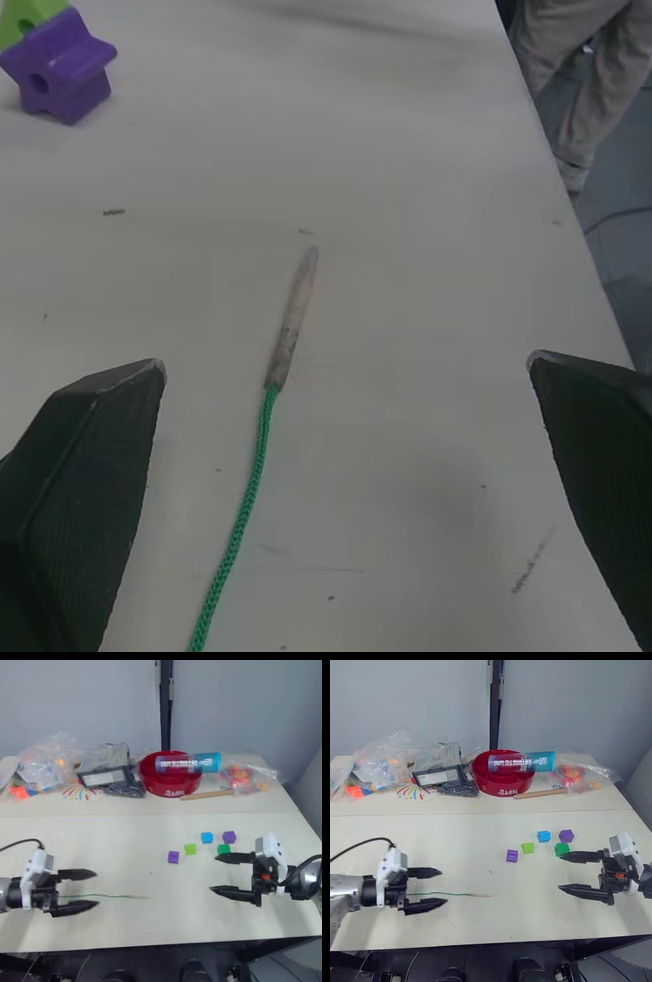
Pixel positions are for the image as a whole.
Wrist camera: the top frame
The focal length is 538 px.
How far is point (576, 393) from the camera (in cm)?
8.2
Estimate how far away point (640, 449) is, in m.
0.069
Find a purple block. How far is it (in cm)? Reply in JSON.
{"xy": [57, 71], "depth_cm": 18.6}
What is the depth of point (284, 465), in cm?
12.1
